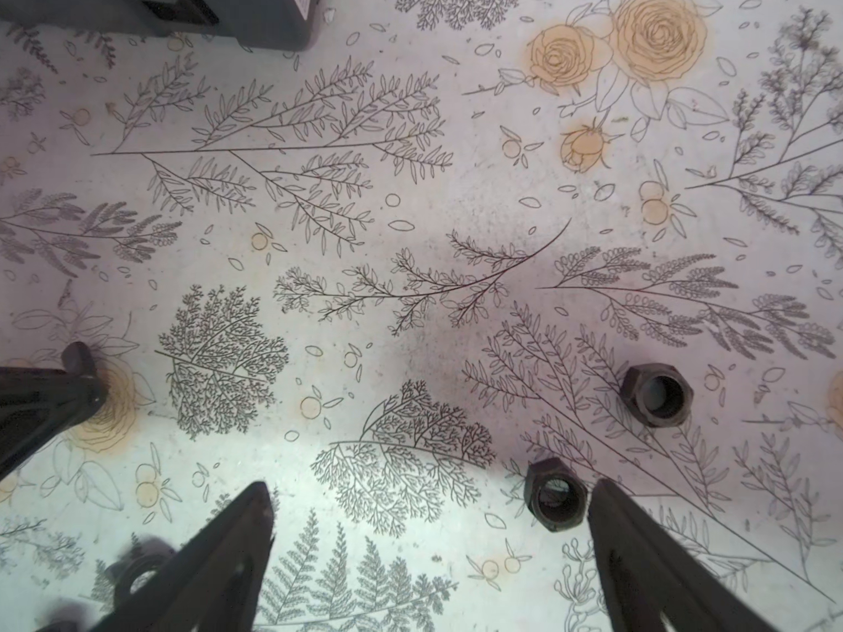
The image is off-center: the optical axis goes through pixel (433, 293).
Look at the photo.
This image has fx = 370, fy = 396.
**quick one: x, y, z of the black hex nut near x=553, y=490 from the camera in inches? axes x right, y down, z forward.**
(1.9, 2.9, 5.9)

